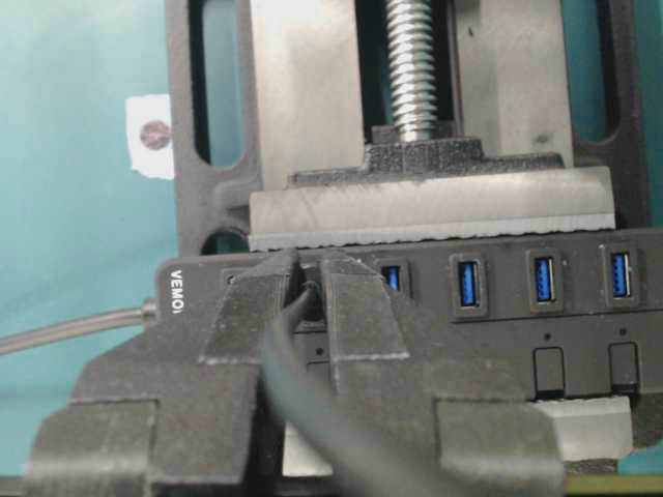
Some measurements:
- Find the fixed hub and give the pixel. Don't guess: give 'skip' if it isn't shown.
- 580,321
